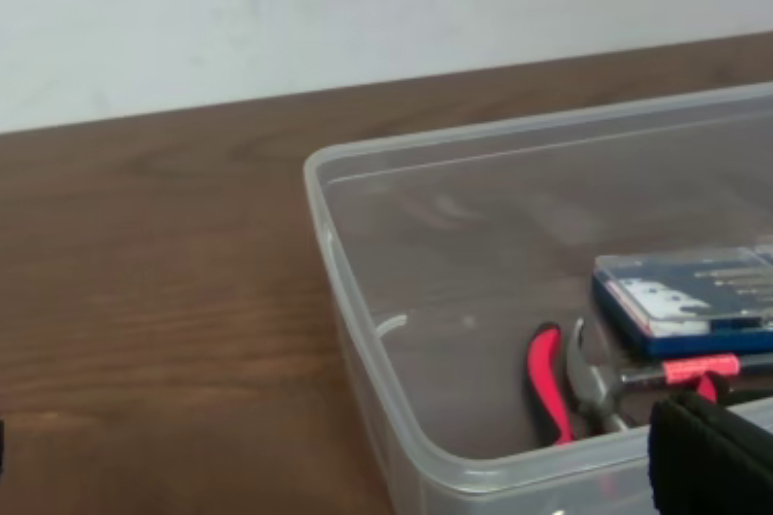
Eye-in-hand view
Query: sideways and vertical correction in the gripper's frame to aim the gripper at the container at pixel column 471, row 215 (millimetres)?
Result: 78 mm right, then 102 mm down
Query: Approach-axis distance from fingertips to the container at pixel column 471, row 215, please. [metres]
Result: 0.249 m
